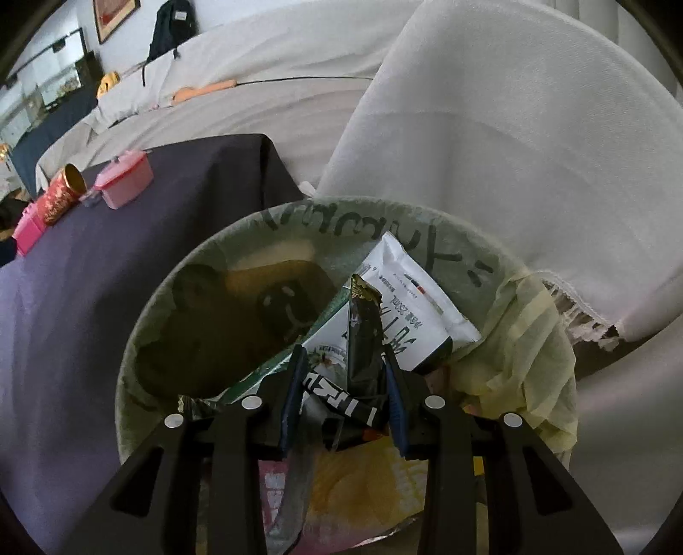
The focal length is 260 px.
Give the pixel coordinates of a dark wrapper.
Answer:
(363,342)

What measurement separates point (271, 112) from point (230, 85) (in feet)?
1.667

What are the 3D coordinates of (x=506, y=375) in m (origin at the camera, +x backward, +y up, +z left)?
(-0.103, -0.042, -0.078)

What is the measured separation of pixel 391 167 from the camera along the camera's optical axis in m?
0.154

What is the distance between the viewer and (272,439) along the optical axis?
6.2 cm

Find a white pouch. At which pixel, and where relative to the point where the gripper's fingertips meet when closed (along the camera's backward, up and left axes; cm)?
(410, 299), offset (0.0, 3.0, -3.3)

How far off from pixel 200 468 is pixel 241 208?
198 millimetres

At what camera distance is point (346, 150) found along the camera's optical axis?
16.1 cm

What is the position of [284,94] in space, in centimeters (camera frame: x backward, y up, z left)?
(-43.6, 40.1, 12.0)

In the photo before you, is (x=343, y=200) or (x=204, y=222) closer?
(x=343, y=200)

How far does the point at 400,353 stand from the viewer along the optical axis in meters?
0.124

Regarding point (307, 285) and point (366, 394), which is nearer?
point (366, 394)

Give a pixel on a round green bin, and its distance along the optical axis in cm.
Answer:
(141, 342), 9.8 cm

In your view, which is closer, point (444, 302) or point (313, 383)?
point (313, 383)

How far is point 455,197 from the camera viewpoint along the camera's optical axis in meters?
0.156

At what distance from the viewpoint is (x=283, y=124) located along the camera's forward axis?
1.093 feet

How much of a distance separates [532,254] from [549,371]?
0.115 metres

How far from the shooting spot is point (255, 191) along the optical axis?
0.219 m

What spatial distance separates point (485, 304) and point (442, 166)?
0.087 m

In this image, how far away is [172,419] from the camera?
0.060 m
